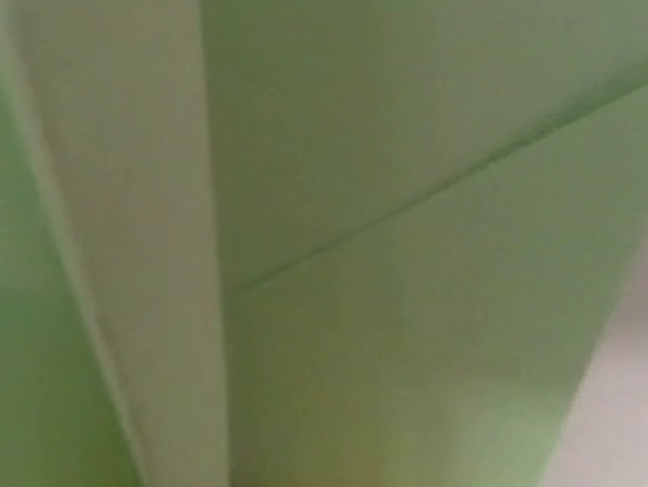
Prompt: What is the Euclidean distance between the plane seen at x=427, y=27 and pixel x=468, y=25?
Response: 0.4 centimeters

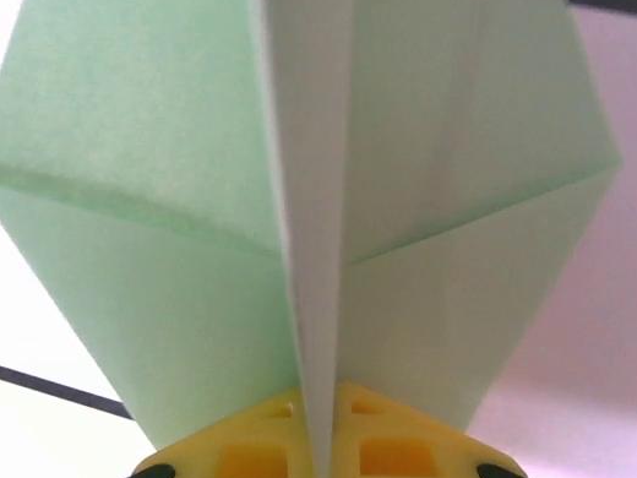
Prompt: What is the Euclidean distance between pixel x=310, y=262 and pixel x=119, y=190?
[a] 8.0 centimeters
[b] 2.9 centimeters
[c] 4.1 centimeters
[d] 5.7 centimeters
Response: c

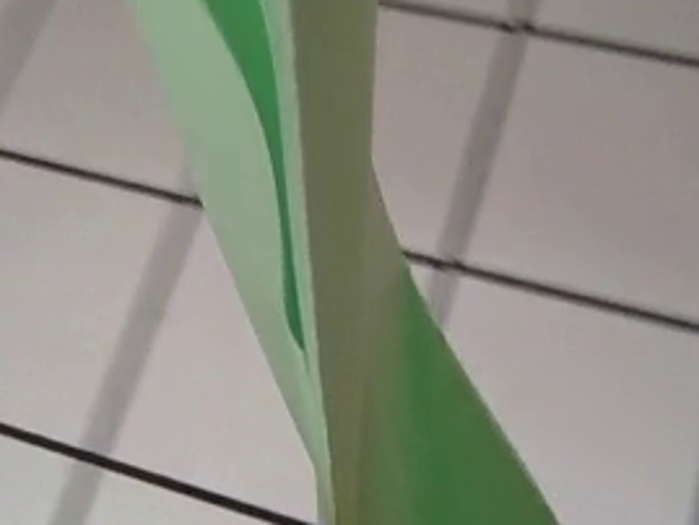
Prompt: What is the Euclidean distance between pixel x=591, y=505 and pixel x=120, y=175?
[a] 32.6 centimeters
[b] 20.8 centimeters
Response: b

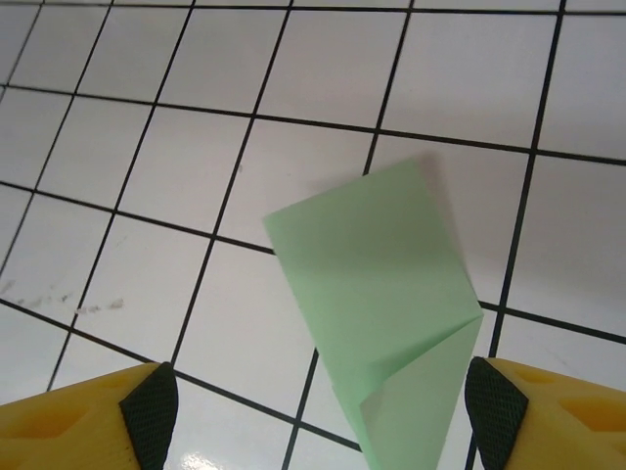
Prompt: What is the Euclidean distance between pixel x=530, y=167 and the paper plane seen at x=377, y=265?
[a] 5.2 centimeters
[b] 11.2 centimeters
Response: b

